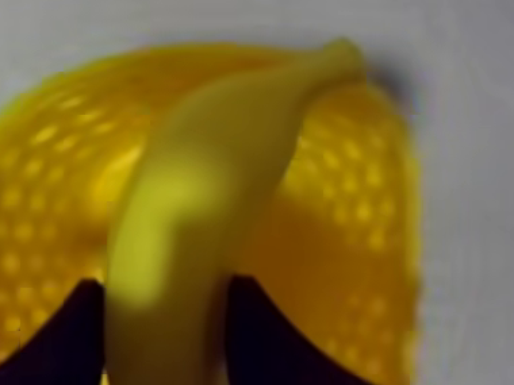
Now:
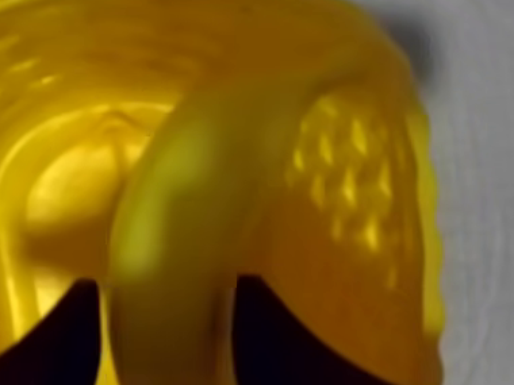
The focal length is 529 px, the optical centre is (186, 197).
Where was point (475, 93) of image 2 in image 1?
[463, 143]
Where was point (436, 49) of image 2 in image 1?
[433, 107]
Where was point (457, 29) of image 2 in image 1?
[452, 92]
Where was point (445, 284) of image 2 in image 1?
[433, 290]
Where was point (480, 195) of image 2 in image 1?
[463, 222]
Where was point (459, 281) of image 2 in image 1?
[444, 288]
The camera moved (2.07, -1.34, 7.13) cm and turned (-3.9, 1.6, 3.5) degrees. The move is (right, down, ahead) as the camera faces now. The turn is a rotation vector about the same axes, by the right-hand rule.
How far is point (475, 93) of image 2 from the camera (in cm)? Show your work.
Same point in image 1: (463, 143)
Lens distortion: too large to triangulate
Depth ≈ 22.1 cm
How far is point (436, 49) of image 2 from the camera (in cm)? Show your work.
Same point in image 1: (433, 107)
Lens distortion: too large to triangulate
Depth ≈ 22.1 cm
